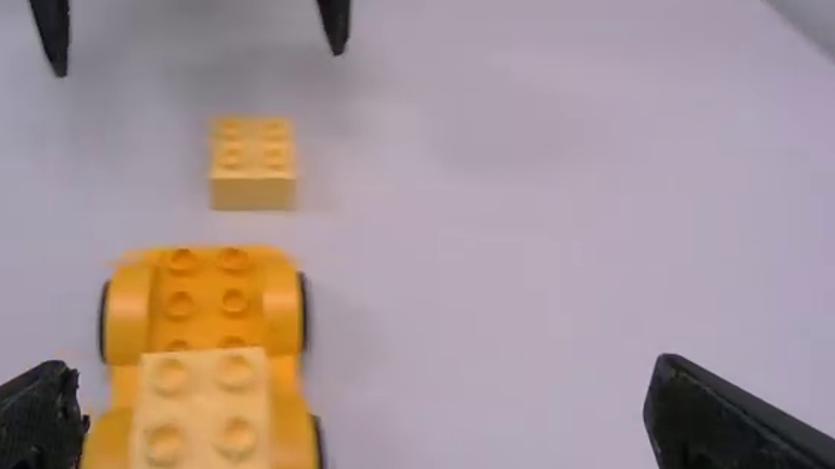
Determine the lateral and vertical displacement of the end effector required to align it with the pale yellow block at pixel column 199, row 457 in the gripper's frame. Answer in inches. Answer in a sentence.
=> Shift 1.5 inches to the left and 1.7 inches down.
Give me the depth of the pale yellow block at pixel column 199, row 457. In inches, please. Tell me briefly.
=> About 5.3 inches from the camera.
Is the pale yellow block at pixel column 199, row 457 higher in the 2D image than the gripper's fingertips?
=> No.
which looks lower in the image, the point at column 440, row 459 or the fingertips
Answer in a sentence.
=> In the image, the point at column 440, row 459 appears lower than the fingertips.
